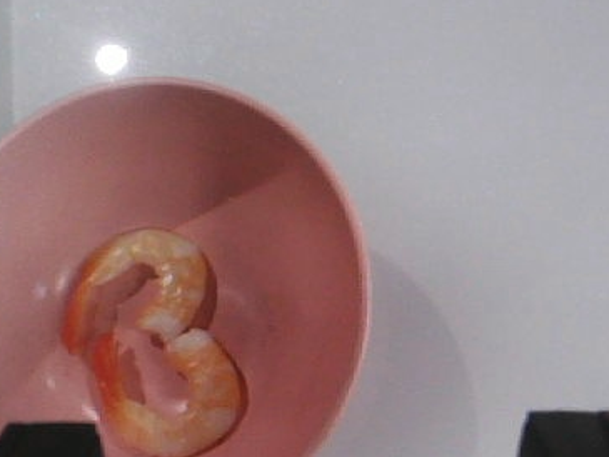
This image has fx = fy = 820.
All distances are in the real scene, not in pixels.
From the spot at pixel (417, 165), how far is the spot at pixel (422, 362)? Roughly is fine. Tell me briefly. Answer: Approximately 0.07 meters.
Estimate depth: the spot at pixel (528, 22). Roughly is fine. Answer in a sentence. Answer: I'd estimate 0.30 meters.
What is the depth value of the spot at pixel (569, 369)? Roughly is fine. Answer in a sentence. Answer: The spot at pixel (569, 369) sits about 0.27 meters away.
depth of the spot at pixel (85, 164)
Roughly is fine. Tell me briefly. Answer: Estimated at 0.26 meters.
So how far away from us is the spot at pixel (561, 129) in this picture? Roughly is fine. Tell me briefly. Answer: 0.29 meters.
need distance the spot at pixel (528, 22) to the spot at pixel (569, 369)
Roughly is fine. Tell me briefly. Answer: Best guess: 0.12 meters.
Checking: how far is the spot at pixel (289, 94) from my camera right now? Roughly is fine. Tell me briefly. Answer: Approximately 0.31 meters.
